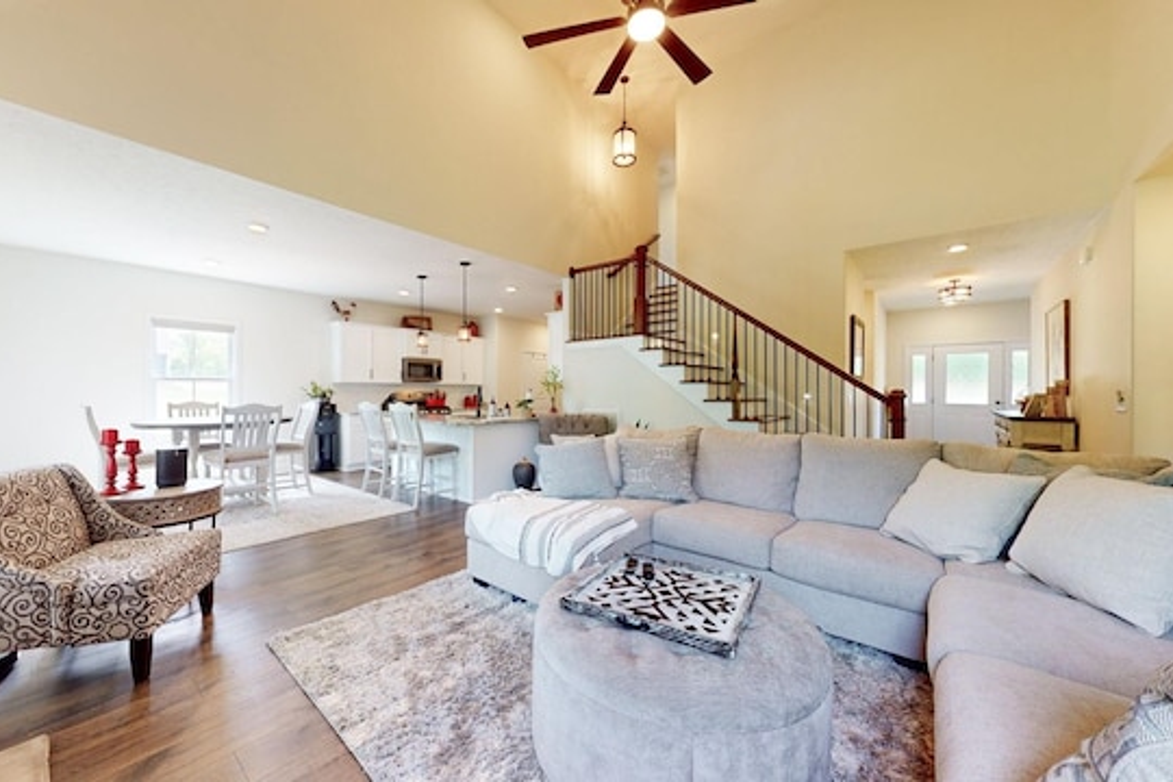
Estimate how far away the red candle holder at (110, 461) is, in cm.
280.1
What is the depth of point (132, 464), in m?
2.809
